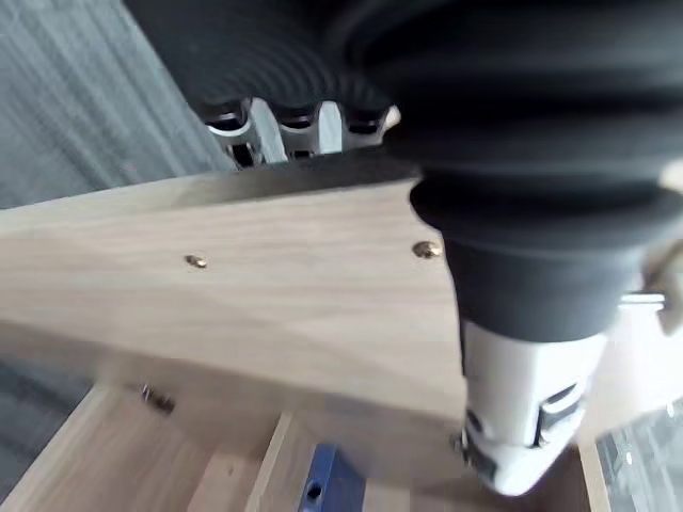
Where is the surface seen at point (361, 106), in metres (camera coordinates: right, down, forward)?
(0.002, -0.035, 0.070)

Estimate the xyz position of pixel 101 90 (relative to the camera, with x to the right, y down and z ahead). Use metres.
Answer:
(-0.503, -0.356, 0.651)

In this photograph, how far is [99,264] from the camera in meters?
0.127

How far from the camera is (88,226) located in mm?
110

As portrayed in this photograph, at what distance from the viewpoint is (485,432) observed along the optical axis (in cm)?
8.0

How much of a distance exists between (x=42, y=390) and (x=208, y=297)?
2.072 ft

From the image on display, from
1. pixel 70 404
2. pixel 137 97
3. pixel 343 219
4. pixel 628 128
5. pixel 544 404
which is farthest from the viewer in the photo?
pixel 137 97

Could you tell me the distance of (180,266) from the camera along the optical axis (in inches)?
4.73

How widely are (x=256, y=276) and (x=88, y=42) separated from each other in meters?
0.830

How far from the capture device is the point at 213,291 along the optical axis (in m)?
0.132

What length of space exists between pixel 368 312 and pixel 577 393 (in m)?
0.071

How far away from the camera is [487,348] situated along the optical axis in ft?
0.203

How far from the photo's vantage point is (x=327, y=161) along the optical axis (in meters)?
0.101

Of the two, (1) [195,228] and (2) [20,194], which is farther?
(2) [20,194]

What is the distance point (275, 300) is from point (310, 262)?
3.3cm

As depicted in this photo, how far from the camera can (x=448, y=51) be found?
45 mm

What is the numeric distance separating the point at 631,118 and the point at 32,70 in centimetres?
83.2

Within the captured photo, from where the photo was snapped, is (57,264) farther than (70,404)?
No

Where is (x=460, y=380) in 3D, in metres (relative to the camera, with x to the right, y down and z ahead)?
(0.079, 0.082, 0.228)

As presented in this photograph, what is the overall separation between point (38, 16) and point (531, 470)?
0.908 m

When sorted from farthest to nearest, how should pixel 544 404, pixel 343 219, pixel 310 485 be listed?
pixel 310 485, pixel 343 219, pixel 544 404

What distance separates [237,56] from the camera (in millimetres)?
62

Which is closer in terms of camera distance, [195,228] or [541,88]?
[541,88]
